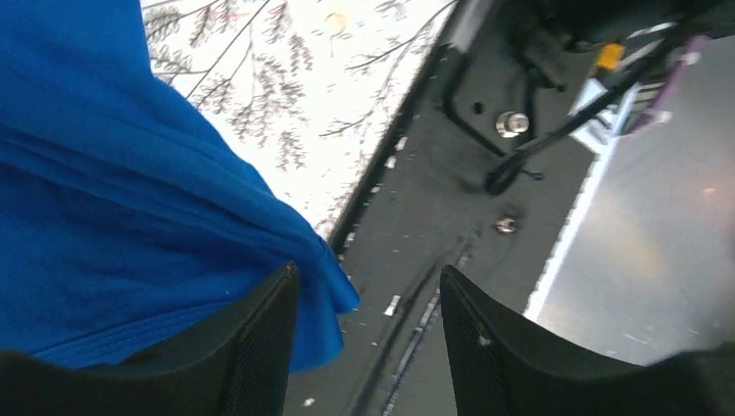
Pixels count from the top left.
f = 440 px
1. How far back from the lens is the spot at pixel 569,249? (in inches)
10.2 in
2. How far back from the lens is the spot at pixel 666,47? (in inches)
6.7 in
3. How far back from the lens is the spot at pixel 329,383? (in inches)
8.1 in
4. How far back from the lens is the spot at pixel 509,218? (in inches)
9.4 in
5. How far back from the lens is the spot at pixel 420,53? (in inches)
8.4 in
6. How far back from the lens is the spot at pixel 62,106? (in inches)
5.5 in
